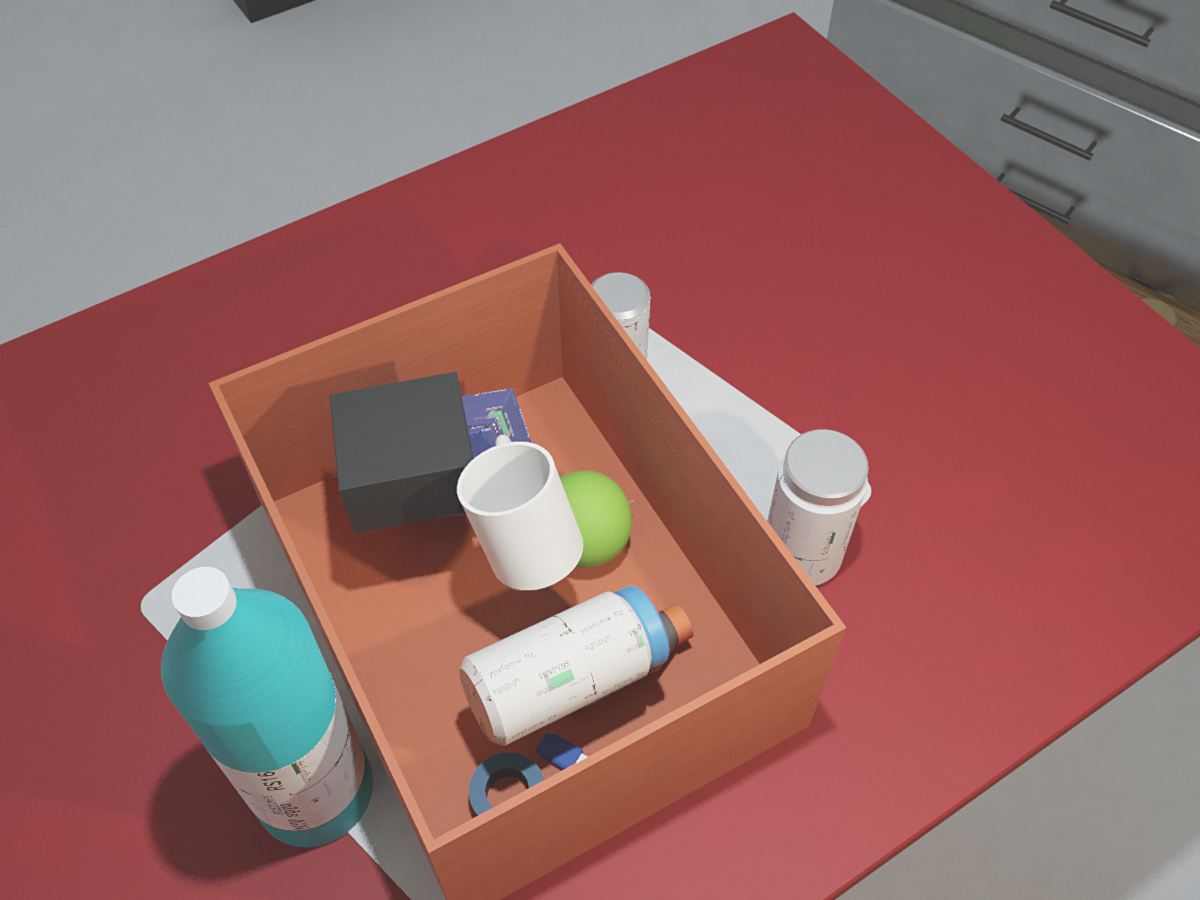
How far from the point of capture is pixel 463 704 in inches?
36.62

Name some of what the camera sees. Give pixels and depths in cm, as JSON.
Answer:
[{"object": "box", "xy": [400, 451], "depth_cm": 86.2}]

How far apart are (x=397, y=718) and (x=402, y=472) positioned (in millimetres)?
206

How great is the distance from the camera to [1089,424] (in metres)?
1.092

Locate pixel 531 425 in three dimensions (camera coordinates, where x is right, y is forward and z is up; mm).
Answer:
(-62, 1084, 22)

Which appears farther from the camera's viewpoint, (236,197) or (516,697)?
(236,197)

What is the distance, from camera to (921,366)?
1130mm

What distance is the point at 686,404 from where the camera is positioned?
43.35 inches

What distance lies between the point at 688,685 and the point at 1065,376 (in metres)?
0.484

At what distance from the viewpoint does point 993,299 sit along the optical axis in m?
1.179

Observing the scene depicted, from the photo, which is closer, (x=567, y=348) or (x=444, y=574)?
(x=444, y=574)

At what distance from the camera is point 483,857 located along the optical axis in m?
0.758

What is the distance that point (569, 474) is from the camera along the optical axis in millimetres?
972

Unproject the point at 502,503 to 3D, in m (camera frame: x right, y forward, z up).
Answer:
(-0.072, 0.885, -0.040)

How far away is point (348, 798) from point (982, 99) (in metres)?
1.432

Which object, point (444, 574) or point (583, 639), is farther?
point (444, 574)

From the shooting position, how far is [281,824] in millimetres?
828

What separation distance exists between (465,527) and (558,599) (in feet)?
0.349
